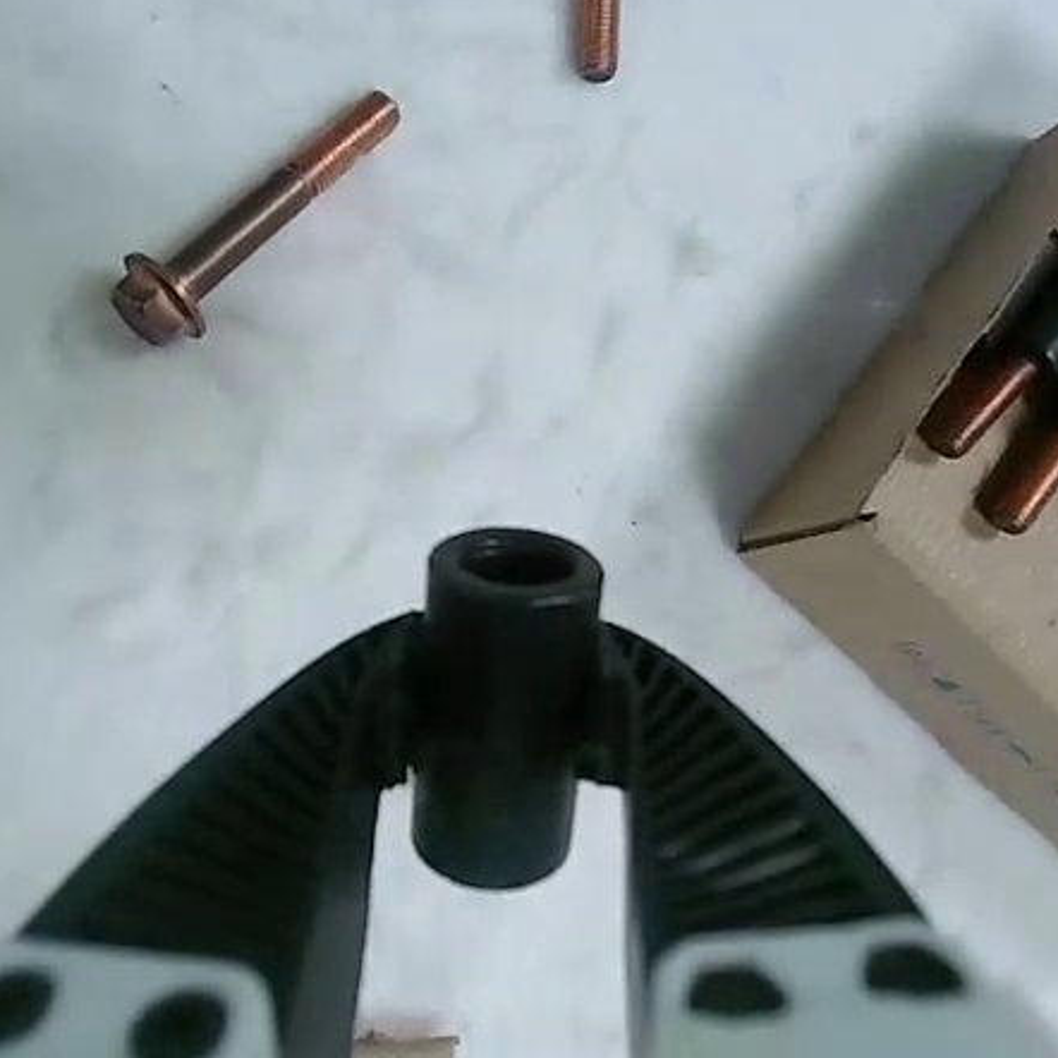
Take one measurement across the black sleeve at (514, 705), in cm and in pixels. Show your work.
Real size ≈ 4.3 cm
Opposite edges: (514, 530), (514, 889)
Size in the image = 889 - 530 = 359 px
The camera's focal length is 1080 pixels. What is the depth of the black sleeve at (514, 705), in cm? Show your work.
Distance = focal length * real size / size in the image = 1080 * 4.3 / 359 = 12.9 cm
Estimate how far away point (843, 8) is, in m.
0.276
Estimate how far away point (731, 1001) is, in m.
0.075
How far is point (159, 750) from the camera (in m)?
0.208
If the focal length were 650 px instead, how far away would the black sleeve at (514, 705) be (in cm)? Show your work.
Distance = focal length * real size / size in the image = 650 * 4.3 / 359 = 7.8 cm
